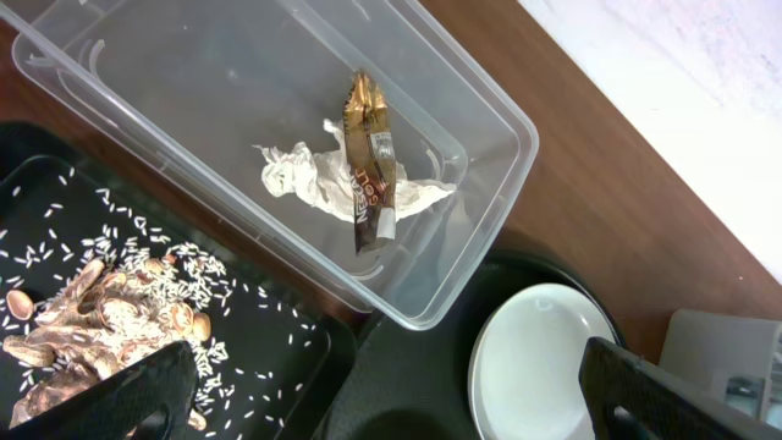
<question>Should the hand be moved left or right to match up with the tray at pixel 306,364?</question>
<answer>Left.</answer>
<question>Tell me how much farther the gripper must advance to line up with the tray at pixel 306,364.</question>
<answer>Around 16.1 cm.</answer>
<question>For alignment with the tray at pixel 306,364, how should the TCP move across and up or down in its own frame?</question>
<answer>6.8 cm to the left, 16.9 cm down.</answer>
